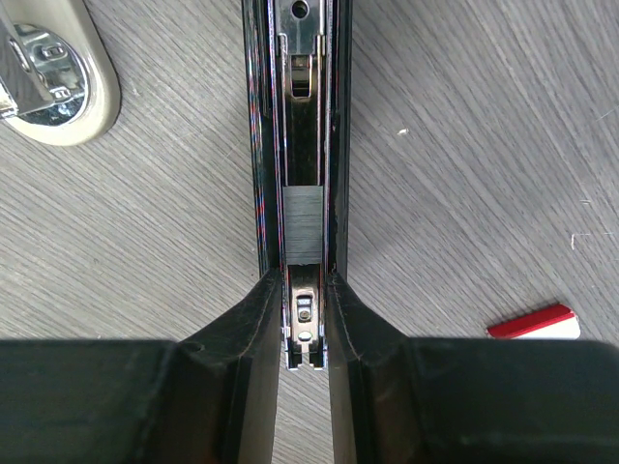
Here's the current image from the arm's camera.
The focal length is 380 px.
Please tell me the depth of pixel (167, 210) as seen from the camera.
5.6 in

Depth of pixel (338, 309) from the viewer?
3.9 in

distance from camera to pixel (175, 40)?
4.6 in

Compute the norm of the vector from the short grey ribbed strip seen at (304, 227) to pixel (376, 102).
2.0 in

What is the true 3D distance from pixel (175, 40) to pixel (338, 309)?
3.8 in

